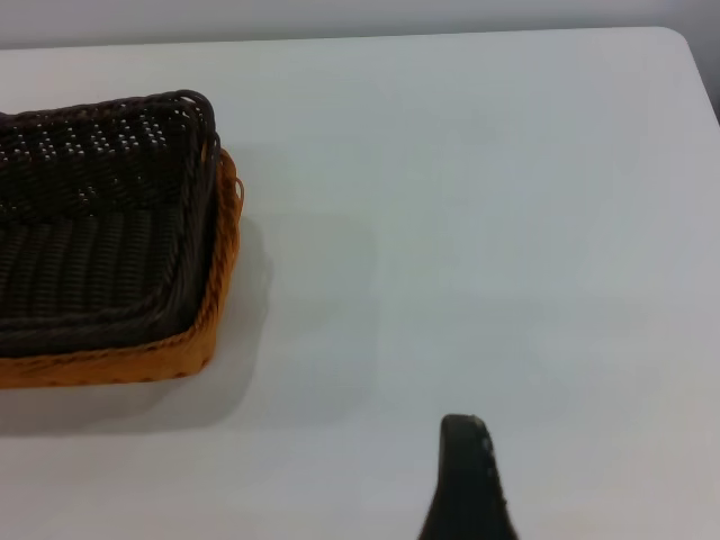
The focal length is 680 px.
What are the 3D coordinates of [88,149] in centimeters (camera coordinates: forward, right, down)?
(56.4, -21.7, -10.4)

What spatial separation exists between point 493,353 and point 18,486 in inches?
13.96

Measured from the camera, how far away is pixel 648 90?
26.20 inches

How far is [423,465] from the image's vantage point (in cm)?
47.7

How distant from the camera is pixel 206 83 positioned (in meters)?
0.70

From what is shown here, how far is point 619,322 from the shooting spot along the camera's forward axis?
0.53 m

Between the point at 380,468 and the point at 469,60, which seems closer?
the point at 380,468

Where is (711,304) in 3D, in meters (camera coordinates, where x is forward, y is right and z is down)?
(0.534, 0.277, 0.022)

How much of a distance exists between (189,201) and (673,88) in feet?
1.57

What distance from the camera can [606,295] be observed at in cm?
54.3

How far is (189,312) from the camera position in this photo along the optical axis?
18.20 inches

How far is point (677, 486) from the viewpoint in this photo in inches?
18.12

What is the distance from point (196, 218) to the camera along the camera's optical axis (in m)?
0.47

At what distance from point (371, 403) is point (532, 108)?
0.34 metres

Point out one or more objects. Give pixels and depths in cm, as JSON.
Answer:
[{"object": "brown basket", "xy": [169, 357], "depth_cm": 46.5}, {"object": "black basket", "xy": [89, 236], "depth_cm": 58.8}]

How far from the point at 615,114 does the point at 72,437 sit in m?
0.55
